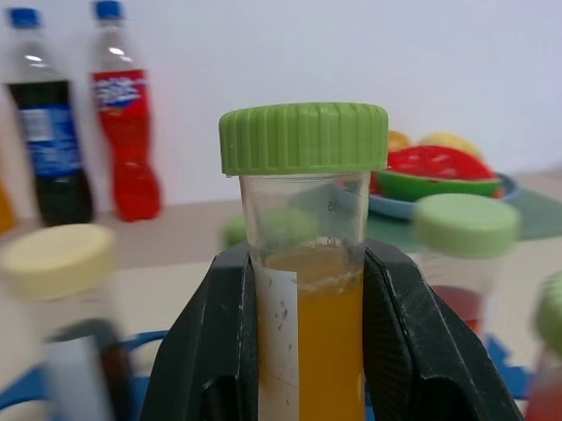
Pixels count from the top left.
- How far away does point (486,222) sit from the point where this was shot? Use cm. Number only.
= 13.8
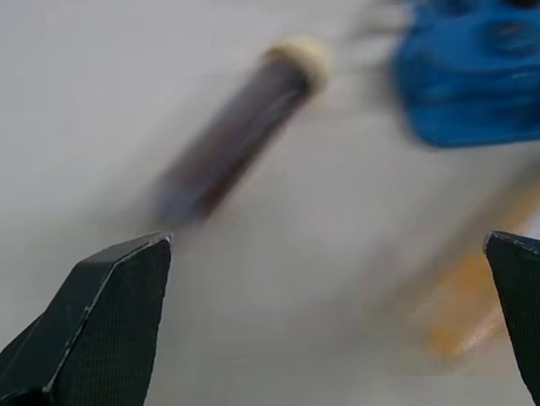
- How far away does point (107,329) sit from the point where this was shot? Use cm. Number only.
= 7.0
